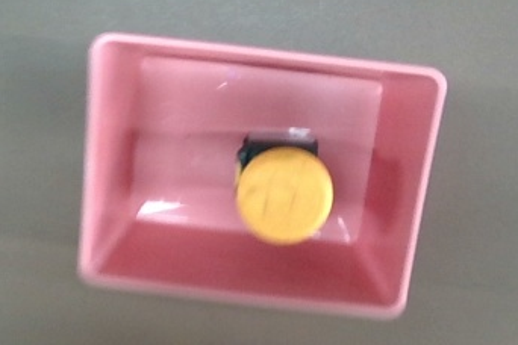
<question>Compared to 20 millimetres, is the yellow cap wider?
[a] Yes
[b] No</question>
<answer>[a]</answer>
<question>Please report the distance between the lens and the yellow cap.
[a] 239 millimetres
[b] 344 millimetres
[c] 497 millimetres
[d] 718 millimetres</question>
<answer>[a]</answer>
